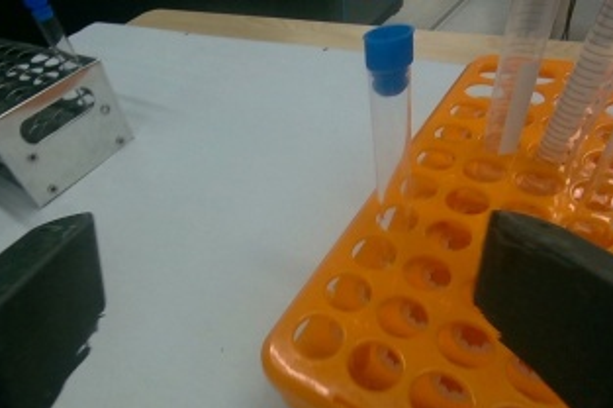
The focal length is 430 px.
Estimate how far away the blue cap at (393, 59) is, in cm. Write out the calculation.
Physical span ~ 1.5 cm
Edges: (367, 59), (412, 59)
Apparent span = 412 - 367 = 45 px
Distance = focal length * physical span / apparent span = 430 * 1.5 / 45 = 14.3 cm
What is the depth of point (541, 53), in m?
0.173
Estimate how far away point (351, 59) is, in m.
0.397
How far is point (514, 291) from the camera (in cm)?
8.1
